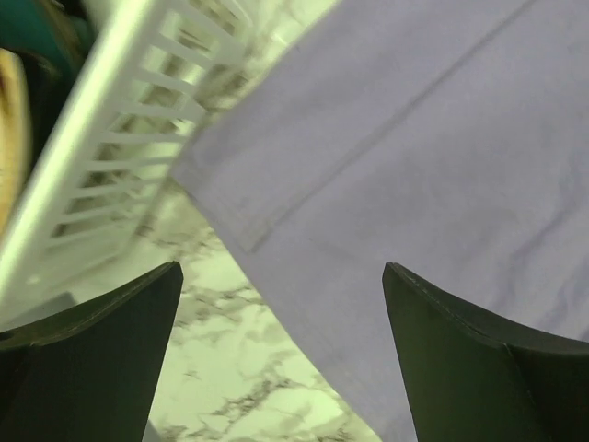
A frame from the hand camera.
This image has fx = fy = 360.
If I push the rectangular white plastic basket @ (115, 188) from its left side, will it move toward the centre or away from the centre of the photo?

toward the centre

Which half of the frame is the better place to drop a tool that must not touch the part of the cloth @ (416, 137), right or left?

left

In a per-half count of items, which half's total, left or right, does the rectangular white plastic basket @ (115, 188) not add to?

right

